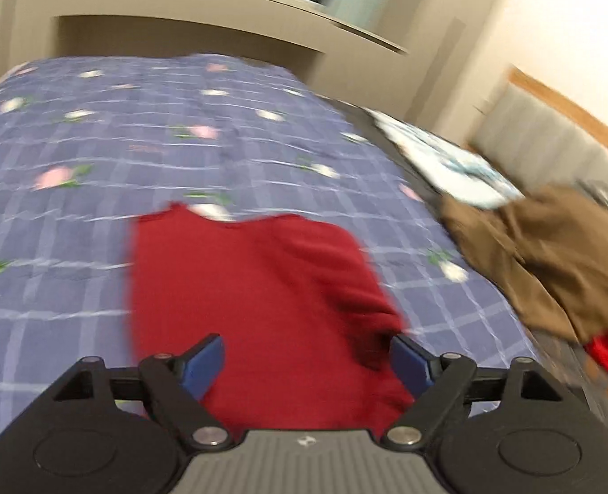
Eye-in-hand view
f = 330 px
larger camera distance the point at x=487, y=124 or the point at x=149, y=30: The point at x=487, y=124
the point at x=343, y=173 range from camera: 58.8 cm
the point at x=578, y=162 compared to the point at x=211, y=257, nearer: The point at x=211, y=257
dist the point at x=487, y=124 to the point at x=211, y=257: 170.2 cm
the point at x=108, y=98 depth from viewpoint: 56.3 cm
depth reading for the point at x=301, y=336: 26.0 cm
